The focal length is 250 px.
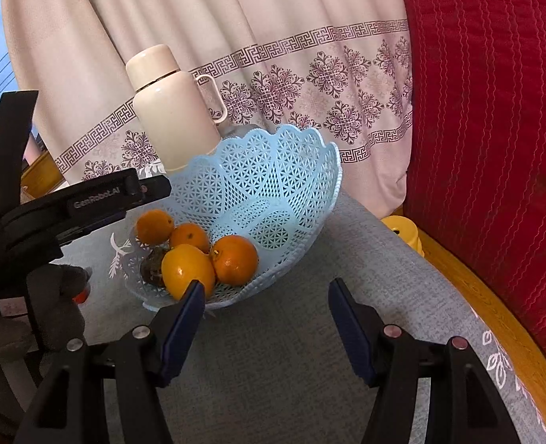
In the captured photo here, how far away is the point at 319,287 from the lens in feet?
0.54

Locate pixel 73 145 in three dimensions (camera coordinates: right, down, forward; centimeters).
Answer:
(-55.1, -21.2, 48.4)

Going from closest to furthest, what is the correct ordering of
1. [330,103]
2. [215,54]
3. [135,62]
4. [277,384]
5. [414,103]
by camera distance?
[277,384], [135,62], [215,54], [330,103], [414,103]

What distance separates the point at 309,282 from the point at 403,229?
0.90 metres

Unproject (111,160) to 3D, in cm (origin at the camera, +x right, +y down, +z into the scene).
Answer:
(-45.6, -17.4, 56.8)

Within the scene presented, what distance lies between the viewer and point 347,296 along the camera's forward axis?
97mm

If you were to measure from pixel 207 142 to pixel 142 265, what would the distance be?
0.27 metres

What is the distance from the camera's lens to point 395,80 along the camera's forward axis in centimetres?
68.1

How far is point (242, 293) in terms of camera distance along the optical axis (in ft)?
0.43

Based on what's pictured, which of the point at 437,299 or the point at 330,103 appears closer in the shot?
the point at 437,299

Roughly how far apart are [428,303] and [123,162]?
0.72 m

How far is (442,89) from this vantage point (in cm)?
62.2

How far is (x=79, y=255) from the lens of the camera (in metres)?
0.34

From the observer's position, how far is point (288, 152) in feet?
0.83

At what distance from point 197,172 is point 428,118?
90.0 centimetres

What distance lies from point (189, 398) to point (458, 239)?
41.74 inches

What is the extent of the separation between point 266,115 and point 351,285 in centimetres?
55.4

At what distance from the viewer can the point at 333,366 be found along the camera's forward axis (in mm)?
118

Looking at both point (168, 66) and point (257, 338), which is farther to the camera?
point (168, 66)

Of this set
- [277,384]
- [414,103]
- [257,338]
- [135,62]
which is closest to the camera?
[277,384]

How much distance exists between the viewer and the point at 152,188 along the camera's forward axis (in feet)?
0.53

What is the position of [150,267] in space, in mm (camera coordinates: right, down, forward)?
(-101, 38, 181)

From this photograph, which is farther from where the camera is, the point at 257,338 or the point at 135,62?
the point at 135,62
